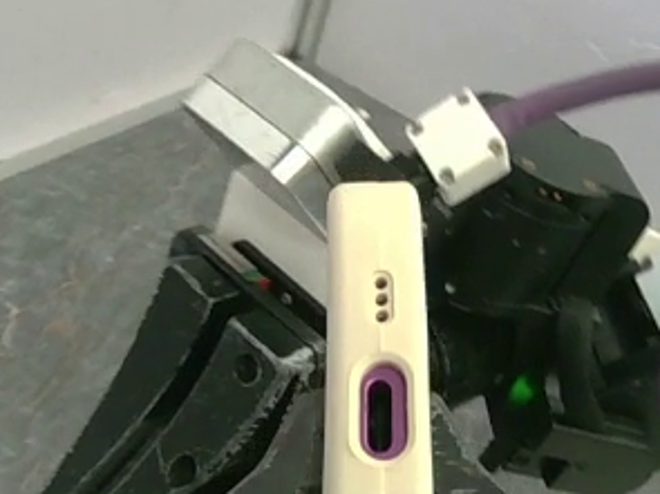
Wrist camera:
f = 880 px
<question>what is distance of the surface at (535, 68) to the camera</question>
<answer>About 86.1 cm</answer>
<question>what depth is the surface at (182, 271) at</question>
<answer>About 23.6 cm</answer>
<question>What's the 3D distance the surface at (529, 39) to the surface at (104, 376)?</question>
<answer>About 53.7 cm</answer>
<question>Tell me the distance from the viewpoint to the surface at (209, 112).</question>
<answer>About 21.0 cm</answer>
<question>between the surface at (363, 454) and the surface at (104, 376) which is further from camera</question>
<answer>The surface at (104, 376)</answer>
